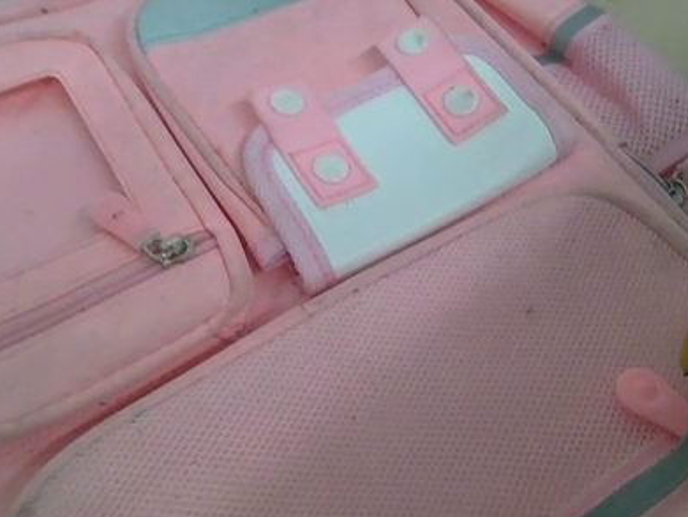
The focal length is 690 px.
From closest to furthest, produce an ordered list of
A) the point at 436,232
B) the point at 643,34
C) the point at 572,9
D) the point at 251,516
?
the point at 251,516, the point at 436,232, the point at 572,9, the point at 643,34

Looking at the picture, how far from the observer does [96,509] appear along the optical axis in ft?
0.618

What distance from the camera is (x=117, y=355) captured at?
0.210m

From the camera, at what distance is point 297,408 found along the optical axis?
20.5 centimetres

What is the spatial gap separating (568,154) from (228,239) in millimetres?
131

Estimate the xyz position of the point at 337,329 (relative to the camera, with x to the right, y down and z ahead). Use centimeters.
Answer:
(-0.2, 2.3, 21.9)

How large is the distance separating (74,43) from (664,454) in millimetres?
254

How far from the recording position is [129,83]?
0.879ft

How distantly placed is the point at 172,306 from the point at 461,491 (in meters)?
0.105

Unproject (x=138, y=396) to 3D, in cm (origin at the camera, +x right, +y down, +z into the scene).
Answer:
(-6.3, 4.2, 21.3)

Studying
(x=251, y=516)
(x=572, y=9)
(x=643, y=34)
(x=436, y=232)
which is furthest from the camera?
(x=643, y=34)

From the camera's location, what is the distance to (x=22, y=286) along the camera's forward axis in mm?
220

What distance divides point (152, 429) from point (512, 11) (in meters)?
0.239

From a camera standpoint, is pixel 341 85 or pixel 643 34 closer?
pixel 341 85

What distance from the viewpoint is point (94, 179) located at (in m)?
0.246

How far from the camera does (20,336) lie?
212mm

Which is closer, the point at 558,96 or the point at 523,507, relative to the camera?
the point at 523,507

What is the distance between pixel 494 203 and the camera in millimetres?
246

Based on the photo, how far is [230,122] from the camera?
0.859 ft

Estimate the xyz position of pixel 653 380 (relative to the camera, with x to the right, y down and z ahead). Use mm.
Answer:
(97, 38, 208)

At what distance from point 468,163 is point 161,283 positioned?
11.5 centimetres

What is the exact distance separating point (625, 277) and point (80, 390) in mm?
179
